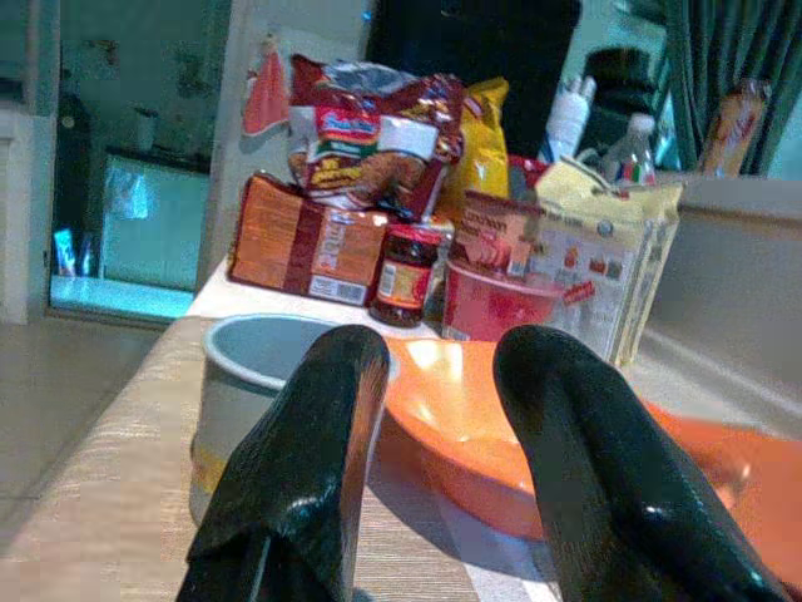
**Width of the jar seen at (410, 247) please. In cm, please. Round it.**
The jar seen at (410, 247): about 5 cm.

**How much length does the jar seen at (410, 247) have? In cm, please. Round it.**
I'd put the jar seen at (410, 247) at 11 cm.

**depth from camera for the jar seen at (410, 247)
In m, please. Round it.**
0.53 m or so.

